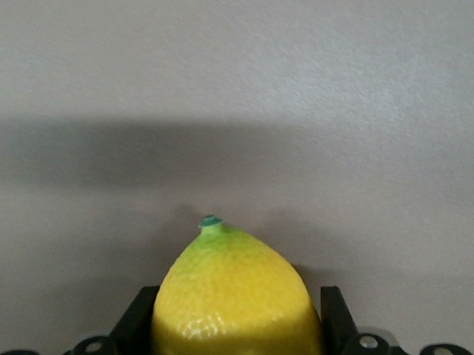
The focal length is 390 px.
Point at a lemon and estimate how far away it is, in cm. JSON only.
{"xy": [237, 333], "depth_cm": 11.7}
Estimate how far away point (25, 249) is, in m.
0.168
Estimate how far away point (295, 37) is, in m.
0.160
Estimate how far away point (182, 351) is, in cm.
11.8
